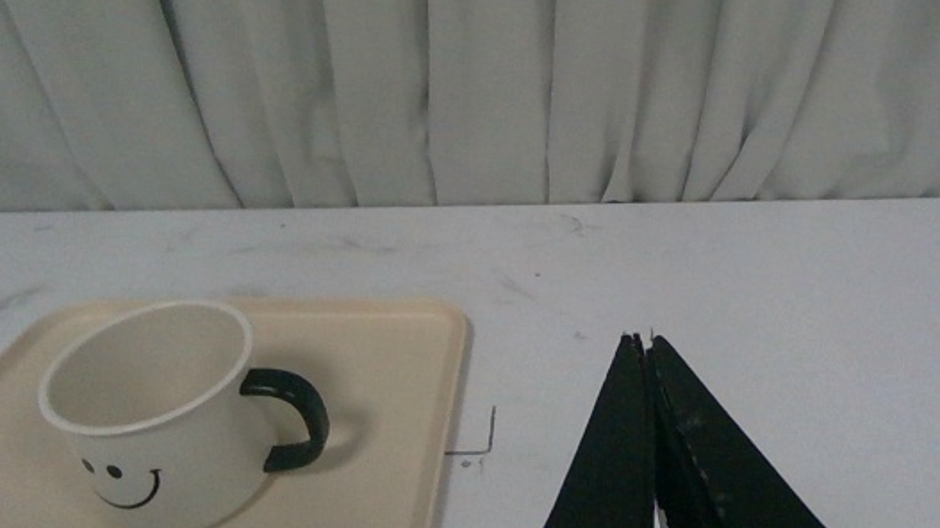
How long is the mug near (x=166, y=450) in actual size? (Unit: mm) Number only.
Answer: 119
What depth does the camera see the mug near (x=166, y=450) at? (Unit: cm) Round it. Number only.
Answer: 32
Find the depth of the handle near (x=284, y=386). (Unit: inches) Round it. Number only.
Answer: 14
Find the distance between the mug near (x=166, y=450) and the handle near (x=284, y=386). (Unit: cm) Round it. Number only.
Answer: 6
